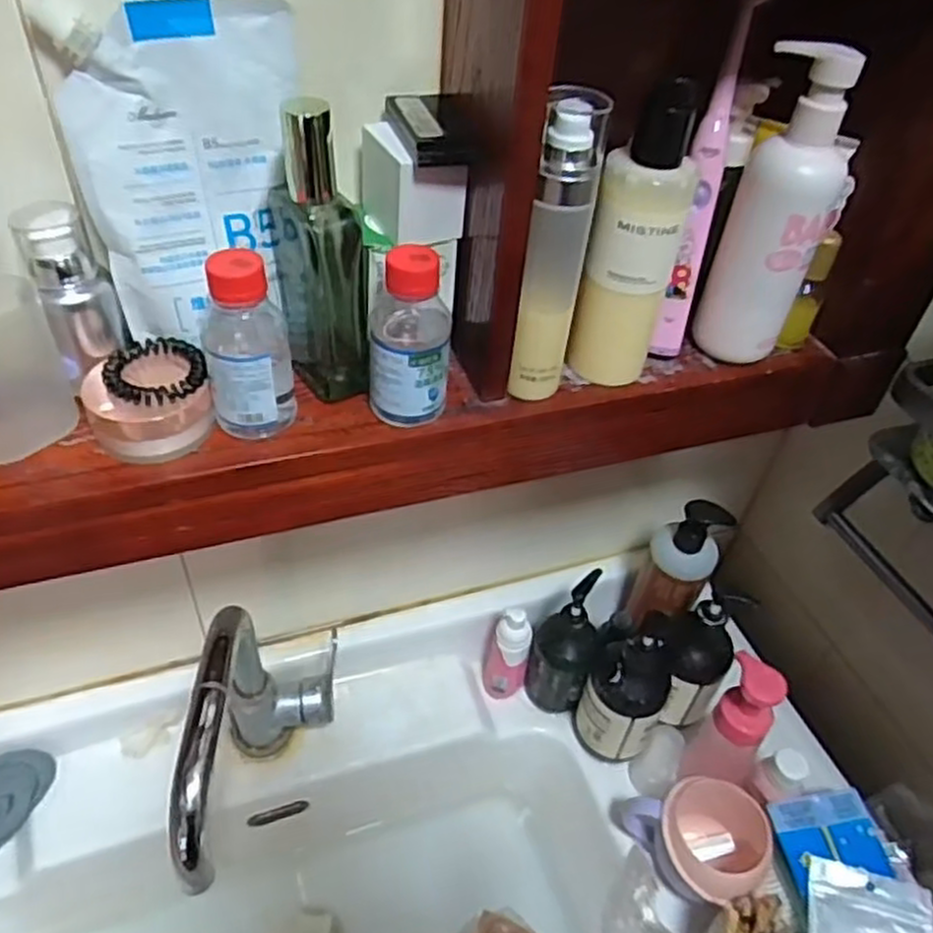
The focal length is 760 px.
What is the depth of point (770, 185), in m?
0.435
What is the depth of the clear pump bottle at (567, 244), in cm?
41.6
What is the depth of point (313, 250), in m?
0.393
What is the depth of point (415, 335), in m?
0.405
